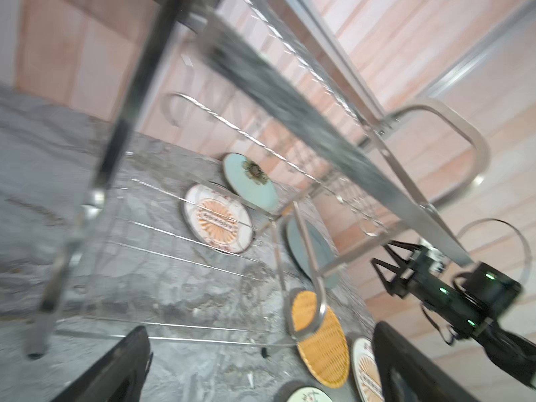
Depth-wise, along the approach, the dish rack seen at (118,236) lies in front of the fingers by 9.0 inches.
Relative to the gripper, the dish rack is on the left.
